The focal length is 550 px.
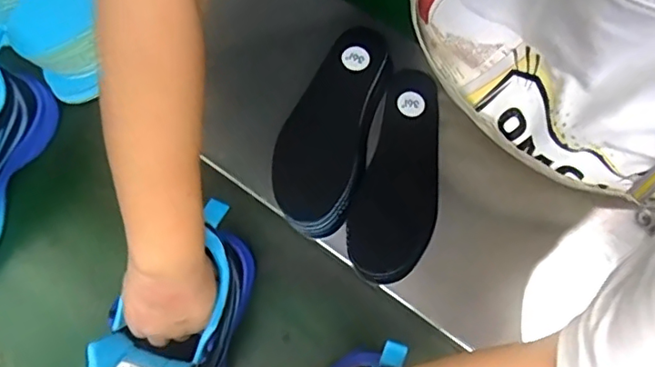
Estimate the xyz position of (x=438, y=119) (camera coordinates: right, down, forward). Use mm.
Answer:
(112, -65, 558)

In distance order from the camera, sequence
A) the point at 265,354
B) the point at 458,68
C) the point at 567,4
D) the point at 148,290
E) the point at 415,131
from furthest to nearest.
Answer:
the point at 415,131
the point at 265,354
the point at 148,290
the point at 458,68
the point at 567,4

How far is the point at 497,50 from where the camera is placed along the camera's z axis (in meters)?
0.308

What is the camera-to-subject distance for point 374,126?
53.8 cm

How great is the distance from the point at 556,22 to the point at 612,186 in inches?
3.82

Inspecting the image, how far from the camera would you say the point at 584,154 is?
0.287m

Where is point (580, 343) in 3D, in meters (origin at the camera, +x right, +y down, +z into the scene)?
(0.125, 0.079, 0.273)

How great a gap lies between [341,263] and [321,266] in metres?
0.019

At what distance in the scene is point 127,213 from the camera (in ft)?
1.109

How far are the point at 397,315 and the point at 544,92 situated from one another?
0.892ft

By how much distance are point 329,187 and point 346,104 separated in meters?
0.086

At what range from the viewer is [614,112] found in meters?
0.254

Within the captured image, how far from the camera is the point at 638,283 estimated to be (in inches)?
10.51

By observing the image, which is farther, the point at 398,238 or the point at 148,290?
the point at 398,238

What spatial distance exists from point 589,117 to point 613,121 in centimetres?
1.2

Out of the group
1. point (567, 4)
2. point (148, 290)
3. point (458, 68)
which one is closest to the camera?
point (567, 4)

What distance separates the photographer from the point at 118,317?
41.5 centimetres

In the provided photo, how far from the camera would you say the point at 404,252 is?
19.92 inches

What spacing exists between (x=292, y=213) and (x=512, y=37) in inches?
10.21

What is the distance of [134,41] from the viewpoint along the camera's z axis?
292 mm

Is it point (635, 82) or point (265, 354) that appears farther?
point (265, 354)

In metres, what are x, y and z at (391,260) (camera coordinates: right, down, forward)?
(0.058, 0.070, 0.503)
